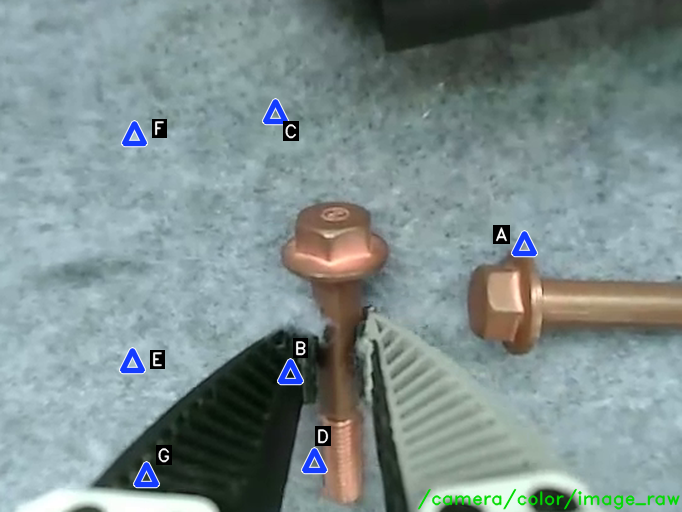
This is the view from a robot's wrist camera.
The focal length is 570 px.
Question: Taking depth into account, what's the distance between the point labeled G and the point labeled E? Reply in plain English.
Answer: Roughly 2 inches in a straight line.

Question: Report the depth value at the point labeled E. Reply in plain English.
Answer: 5 inches, roughly.

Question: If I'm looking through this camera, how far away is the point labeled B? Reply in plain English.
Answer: It's 4 inches away.

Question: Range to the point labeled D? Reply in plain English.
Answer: I'd say 6 inches.

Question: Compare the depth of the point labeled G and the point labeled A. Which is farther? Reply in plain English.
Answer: The point labeled A is more distant.

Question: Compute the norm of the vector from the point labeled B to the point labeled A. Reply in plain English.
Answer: 2 inches

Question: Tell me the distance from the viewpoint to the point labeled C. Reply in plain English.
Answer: About 4 inches from the camera.

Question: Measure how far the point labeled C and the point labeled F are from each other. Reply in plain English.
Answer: 1 inch or so.

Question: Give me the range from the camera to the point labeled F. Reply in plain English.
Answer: Estimated at 4 inches.

